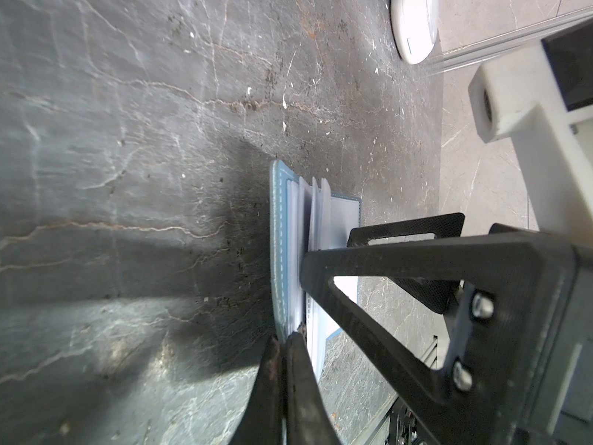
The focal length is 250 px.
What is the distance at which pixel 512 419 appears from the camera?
7.0 centimetres

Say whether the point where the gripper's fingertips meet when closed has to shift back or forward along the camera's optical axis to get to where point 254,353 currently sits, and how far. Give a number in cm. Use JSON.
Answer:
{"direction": "forward", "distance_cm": 3.7}

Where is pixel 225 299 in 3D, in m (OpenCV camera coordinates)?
(-0.033, 0.033, 0.117)

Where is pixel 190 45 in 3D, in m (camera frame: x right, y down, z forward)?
(-0.043, -0.068, 0.097)

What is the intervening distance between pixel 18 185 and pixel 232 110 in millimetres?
80

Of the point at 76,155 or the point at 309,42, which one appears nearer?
the point at 76,155

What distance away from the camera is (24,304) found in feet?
0.210

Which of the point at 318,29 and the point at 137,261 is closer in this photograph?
the point at 137,261

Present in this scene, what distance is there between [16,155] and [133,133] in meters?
0.030

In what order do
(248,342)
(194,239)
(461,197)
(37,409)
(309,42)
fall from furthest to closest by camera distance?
(461,197)
(309,42)
(248,342)
(194,239)
(37,409)

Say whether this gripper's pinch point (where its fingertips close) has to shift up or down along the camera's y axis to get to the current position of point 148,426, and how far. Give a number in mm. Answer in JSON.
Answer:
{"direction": "down", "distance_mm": 23}

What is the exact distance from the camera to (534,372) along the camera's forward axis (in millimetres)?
67

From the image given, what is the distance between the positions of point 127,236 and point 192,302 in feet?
0.120

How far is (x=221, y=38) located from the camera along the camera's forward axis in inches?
4.28

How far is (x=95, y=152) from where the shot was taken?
0.243 ft

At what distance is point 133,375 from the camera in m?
0.087

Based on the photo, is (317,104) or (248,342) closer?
(248,342)

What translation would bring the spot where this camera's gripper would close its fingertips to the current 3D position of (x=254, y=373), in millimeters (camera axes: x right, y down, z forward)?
(-18, 28, 38)

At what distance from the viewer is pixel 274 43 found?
0.137 m

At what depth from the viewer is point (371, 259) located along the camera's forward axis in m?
0.097

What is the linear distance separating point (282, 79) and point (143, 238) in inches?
4.42

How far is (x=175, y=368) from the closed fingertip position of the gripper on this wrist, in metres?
0.044

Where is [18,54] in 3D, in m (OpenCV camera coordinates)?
(-0.072, -0.041, 0.060)

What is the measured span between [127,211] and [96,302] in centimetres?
2.8

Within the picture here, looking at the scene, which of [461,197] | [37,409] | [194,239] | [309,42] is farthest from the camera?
[461,197]

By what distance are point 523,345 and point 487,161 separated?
0.764 meters

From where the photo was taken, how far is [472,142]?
689mm
